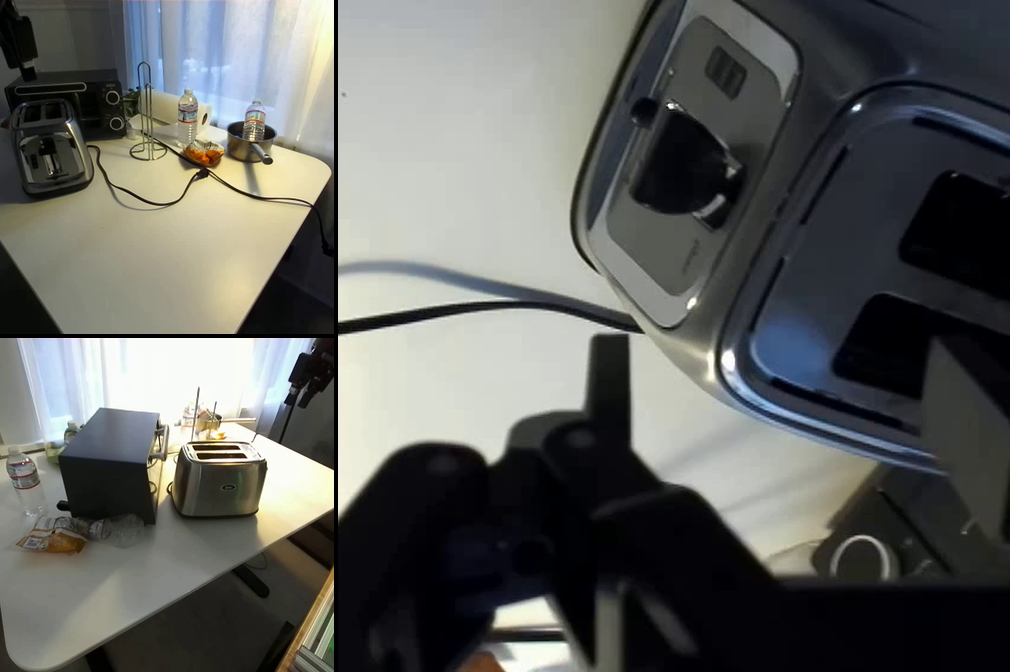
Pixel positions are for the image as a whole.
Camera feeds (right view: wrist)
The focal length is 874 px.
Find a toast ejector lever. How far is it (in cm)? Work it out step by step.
Pixel: (679, 166)
Edge pixels: (645, 152), (738, 187)
Span in pixels = sqrt((738 - 645)**2 + (187 - 152)**2) = 99 px
Real span ~ 3.7 cm
Depth = focal length * real span / span in pixels = 874 * 3.7 / 99 = 32.7 cm
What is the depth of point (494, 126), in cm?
44.5
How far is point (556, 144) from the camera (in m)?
0.456
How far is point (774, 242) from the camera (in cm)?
29.9
